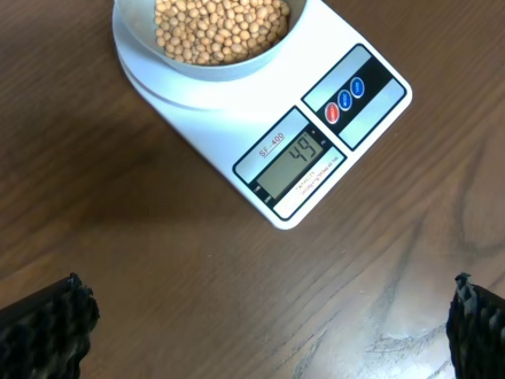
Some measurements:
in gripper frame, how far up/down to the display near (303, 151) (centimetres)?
down 3.4 cm

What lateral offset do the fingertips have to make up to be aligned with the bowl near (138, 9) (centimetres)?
left 8.8 cm

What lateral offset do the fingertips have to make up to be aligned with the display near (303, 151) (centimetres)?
right 2.1 cm

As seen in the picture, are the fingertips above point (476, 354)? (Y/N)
Y

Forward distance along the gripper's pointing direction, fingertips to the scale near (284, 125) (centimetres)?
roughly 18.9 cm

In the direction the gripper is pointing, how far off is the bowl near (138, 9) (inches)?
roughly 7.4 in

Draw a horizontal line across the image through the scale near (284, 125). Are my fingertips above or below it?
below

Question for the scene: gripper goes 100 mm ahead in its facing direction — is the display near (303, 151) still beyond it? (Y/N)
Y

